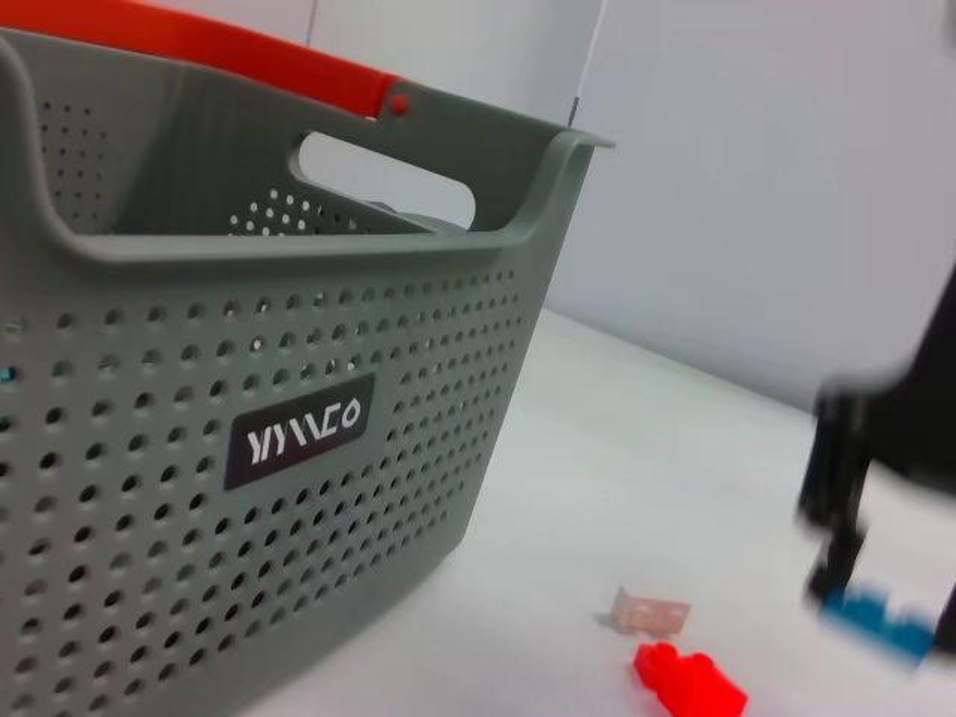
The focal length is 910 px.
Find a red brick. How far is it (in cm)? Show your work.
Pixel: (687, 683)
Edges: (638, 679), (729, 679)
Apparent size = 729 - 638 = 91 px
Physical size ≈ 3.5 cm
Depth = focal length * physical size / apparent size = 910 * 3.5 / 91 = 35.0 cm
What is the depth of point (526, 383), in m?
0.686
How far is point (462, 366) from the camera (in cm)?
32.6
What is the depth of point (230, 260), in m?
0.196
